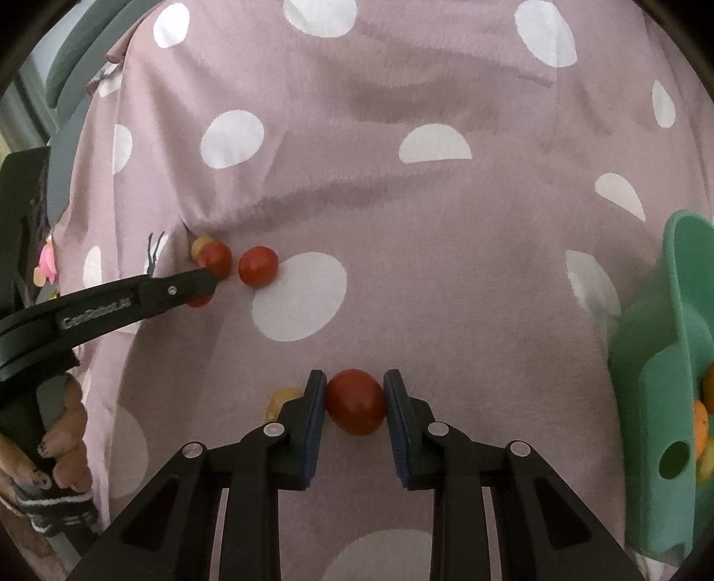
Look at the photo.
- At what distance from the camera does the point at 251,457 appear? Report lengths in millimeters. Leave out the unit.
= 62
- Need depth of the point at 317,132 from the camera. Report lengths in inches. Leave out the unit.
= 8.6
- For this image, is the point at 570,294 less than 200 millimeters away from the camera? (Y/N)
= Y
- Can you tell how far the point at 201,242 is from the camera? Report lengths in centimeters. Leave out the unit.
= 20.6
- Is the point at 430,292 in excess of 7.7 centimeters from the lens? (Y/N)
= Y
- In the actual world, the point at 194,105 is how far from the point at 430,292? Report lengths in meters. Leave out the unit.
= 0.292
